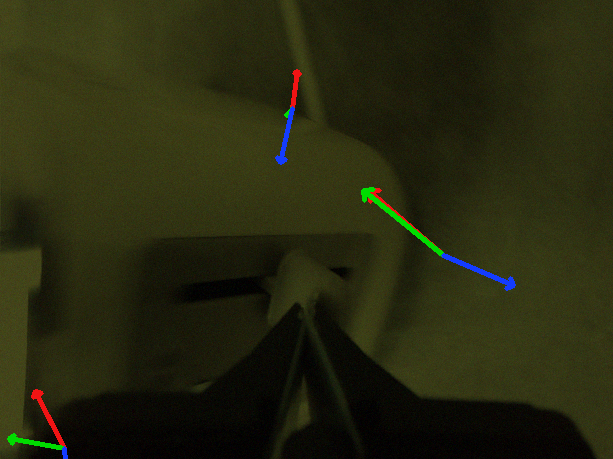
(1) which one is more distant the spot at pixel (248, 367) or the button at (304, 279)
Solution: The button at (304, 279).
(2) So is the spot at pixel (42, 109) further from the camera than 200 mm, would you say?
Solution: No.
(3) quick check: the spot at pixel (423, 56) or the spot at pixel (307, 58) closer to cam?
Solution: The spot at pixel (423, 56).
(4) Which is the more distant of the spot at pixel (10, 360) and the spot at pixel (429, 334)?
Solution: The spot at pixel (429, 334).
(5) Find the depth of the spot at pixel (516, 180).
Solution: 185 mm.
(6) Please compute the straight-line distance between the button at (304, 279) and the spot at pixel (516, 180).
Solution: 108 mm.
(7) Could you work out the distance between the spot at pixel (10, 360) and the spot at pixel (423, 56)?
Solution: 201 mm.
